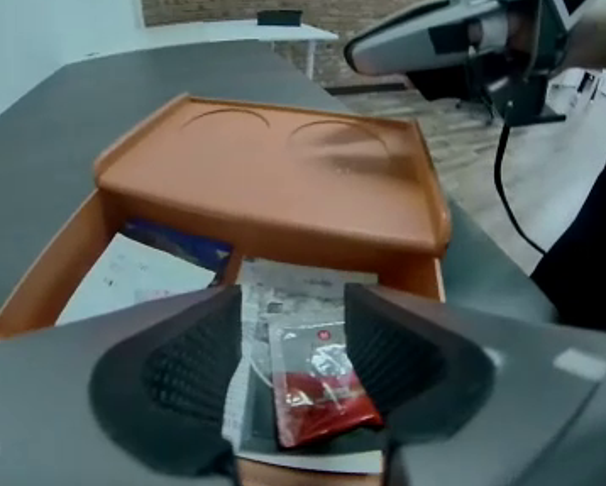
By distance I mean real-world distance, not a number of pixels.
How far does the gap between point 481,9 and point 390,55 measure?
69mm

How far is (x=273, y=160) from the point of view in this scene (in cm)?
17.5

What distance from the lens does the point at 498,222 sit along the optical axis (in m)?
1.270

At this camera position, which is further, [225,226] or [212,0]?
[212,0]

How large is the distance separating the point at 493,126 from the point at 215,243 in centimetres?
279.2

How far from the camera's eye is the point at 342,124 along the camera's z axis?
0.211 m

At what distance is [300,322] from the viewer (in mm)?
166

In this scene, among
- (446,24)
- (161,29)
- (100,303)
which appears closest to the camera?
(446,24)

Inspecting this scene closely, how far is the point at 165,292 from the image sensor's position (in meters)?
0.154

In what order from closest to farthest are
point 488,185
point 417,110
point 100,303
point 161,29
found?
point 100,303 < point 161,29 < point 488,185 < point 417,110

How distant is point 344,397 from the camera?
0.459ft

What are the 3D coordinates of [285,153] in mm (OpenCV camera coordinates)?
(-13, -66, 181)

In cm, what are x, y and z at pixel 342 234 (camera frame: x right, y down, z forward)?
(2.2, -0.4, 14.4)

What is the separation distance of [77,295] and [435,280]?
0.221 meters

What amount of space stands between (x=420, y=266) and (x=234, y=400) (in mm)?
131

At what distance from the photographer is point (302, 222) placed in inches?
5.70

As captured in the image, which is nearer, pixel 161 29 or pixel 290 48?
pixel 161 29

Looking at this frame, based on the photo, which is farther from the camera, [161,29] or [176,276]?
[161,29]

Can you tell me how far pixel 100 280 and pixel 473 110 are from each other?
303.3cm

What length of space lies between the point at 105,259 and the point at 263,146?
14.4cm

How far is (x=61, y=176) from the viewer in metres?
0.237

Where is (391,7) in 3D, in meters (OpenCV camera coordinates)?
(0.812, -1.930, 1.500)

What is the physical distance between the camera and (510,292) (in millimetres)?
194
